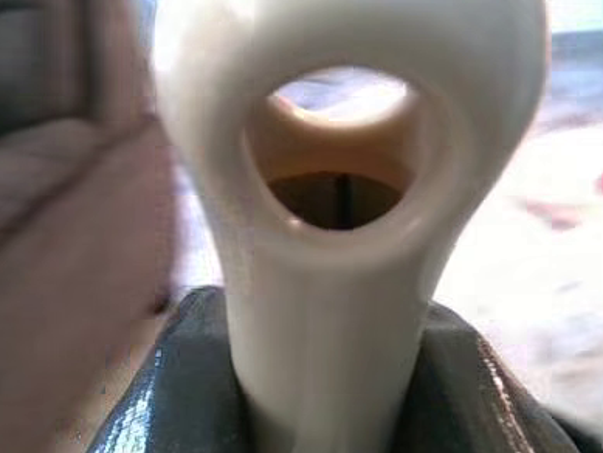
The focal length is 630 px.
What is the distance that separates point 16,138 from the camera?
3.145ft

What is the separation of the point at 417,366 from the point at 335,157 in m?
0.03

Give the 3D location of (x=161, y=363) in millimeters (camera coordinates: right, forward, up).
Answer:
(-16, 71, -16)

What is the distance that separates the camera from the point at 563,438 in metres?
0.07

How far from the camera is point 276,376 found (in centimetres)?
6.5

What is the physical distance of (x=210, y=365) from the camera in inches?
2.70

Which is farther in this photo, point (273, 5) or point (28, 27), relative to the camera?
point (28, 27)

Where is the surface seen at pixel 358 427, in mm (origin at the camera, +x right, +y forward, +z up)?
(6, 70, -22)

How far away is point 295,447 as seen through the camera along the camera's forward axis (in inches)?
2.79

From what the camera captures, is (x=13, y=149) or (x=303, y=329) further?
(x=13, y=149)

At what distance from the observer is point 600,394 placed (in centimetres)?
105.4

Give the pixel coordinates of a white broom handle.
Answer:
(340,208)

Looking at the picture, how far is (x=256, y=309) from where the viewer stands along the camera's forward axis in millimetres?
61

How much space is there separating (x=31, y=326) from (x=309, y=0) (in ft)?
3.12

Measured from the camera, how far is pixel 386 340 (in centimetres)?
6.3
